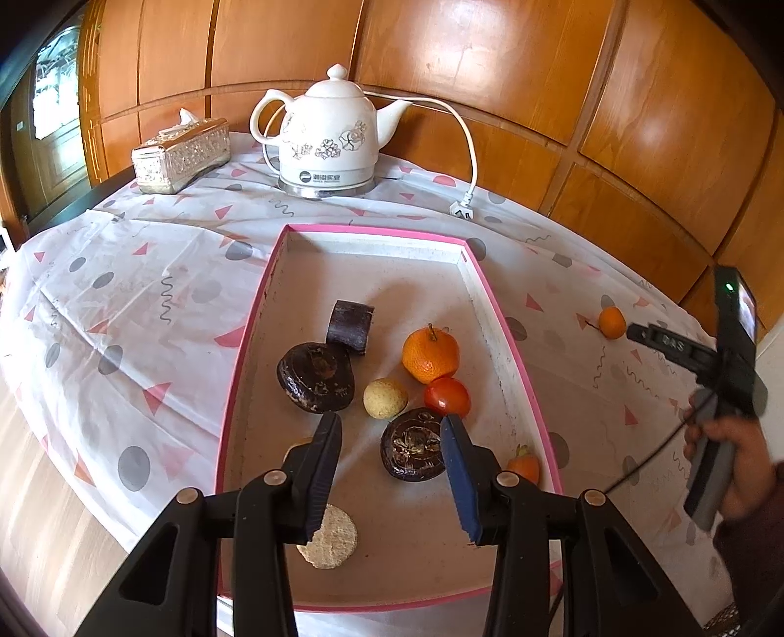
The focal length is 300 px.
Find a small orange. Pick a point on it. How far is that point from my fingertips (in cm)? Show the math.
Where the fingertips would meet: pixel (389, 419), depth: about 13.1 cm
Small orange: pixel (431, 352), depth: about 18.7 cm
Ahead = object depth - fingertip depth = 18.7 - 13.1 = 5.6 cm
Right of the fingertips: about 2.6 cm
Down from the fingertips: about -2.8 cm
Straight-line distance = sqrt(ahead^2 + right^2 + down^2) = sqrt(5.6^2 + 2.6^2 + (-2.8)^2) = 6.8 cm
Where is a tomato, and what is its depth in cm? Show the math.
Location: (445, 394)
Edge pixels: (424, 393), (470, 399)
Size in the image = sqrt((470 - 424)^2 + (399 - 393)^2) = 46 px
Actual size: about 2.9 cm
Depth = focal length * actual size / size in the image = 300 * 2.9 / 46 = 18.9 cm
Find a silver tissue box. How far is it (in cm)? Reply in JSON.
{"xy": [183, 151], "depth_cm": 32.9}
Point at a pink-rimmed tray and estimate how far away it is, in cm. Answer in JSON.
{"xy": [415, 556], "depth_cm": 13.2}
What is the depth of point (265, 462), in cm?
15.2
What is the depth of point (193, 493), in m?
0.064
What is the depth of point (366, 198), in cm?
38.3
